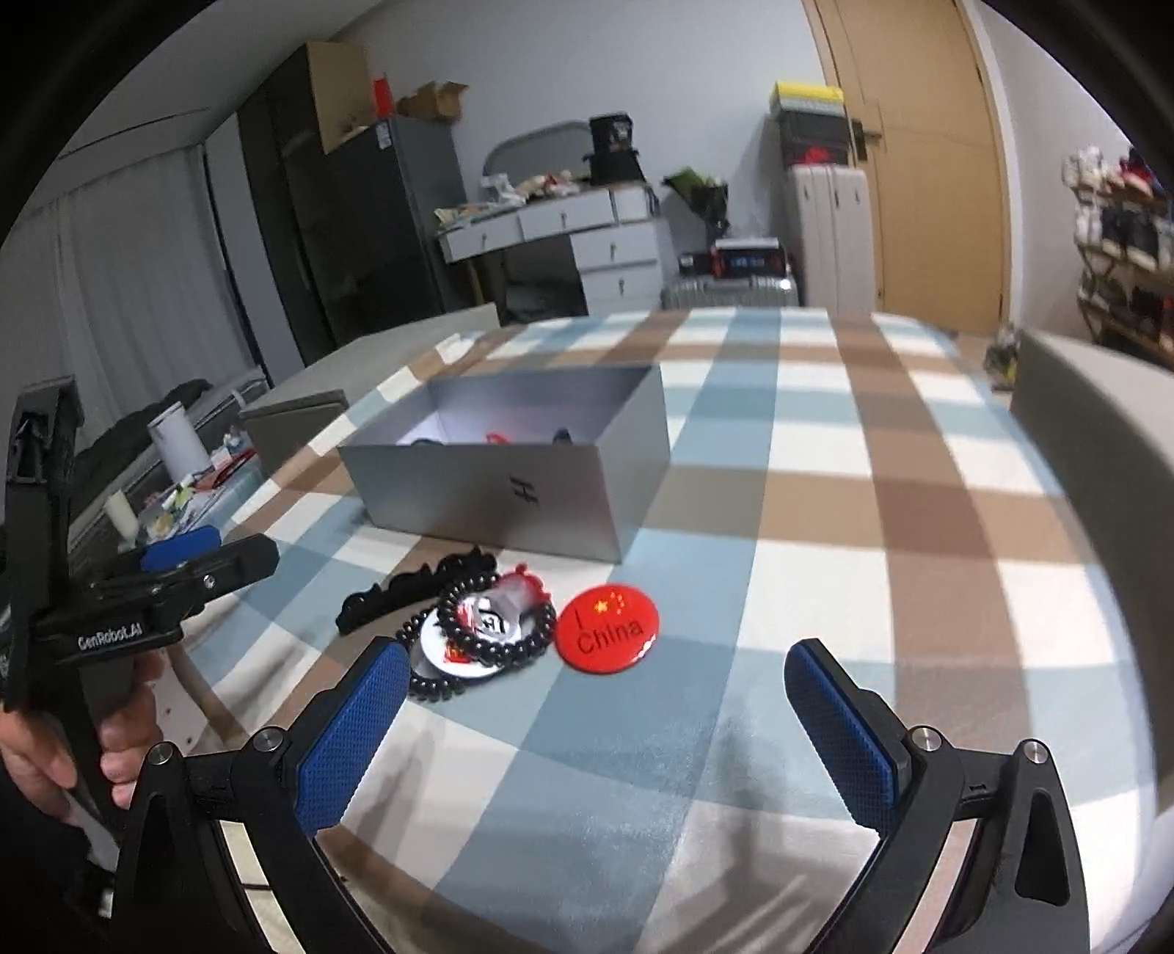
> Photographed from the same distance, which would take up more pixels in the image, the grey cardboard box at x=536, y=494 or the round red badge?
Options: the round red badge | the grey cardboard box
the grey cardboard box
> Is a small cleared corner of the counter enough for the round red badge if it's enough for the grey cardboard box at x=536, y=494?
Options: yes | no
yes
